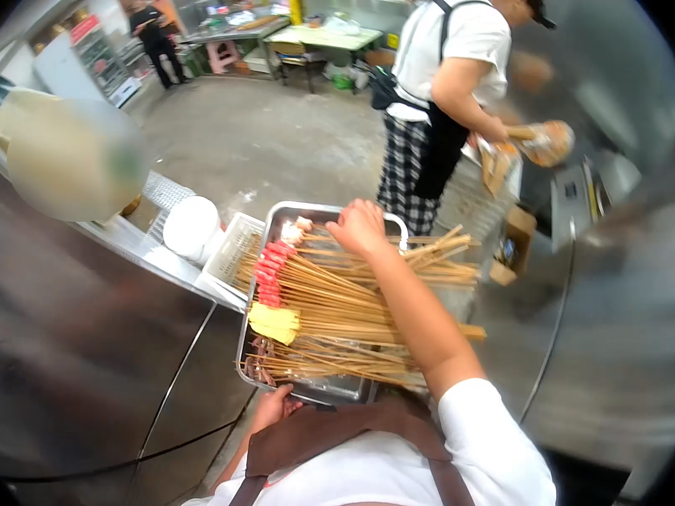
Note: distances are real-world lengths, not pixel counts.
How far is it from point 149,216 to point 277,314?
191.0 cm

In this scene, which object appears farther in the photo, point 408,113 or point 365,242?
point 408,113

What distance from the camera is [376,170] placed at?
1.645m

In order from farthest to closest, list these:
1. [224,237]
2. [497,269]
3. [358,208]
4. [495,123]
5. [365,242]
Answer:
[224,237] > [497,269] > [495,123] > [358,208] > [365,242]

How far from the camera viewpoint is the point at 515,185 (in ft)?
3.296

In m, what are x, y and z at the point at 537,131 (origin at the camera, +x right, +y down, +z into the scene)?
(0.676, -0.408, 0.609)

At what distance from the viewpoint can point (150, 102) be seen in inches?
84.70

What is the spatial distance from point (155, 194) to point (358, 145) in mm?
1694

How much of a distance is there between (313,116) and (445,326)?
2.039m

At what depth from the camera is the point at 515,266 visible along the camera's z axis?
1251mm

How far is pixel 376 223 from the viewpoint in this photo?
17.22 inches

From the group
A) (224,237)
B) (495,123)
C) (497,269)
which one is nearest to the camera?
(495,123)

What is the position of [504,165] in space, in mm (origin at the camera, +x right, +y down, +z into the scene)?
(770, -398, 967)

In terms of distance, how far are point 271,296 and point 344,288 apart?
0.424 ft

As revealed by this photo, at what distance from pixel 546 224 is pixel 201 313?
1.615 m

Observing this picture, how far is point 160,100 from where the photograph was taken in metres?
2.118

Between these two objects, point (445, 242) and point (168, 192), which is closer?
point (445, 242)

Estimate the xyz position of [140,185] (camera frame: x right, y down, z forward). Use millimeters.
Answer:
(-1786, -619, 1817)

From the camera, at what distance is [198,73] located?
241.8 centimetres

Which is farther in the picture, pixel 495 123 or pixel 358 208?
pixel 495 123

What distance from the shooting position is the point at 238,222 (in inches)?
51.32

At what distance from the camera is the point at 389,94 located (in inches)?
27.02

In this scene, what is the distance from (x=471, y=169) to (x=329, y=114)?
1.292 meters
